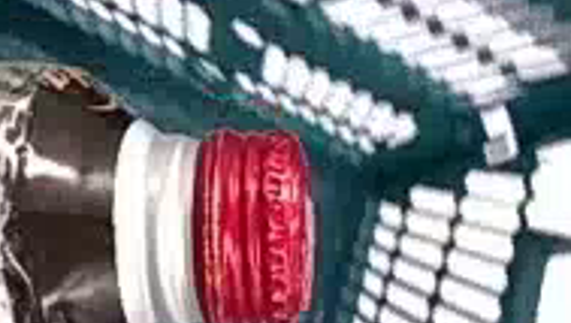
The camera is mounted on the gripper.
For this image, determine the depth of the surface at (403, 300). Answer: 35.3 centimeters.
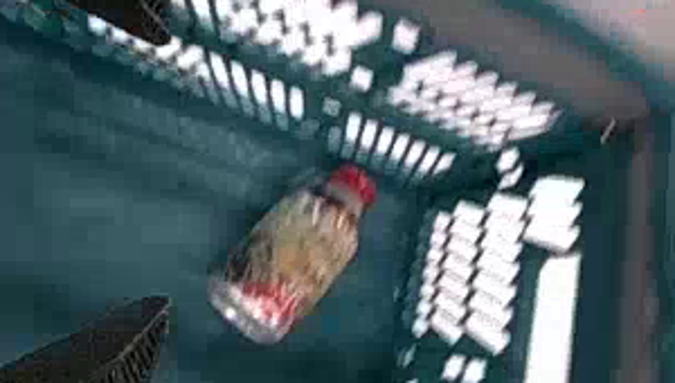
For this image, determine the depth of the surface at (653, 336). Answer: 20.4 centimeters.
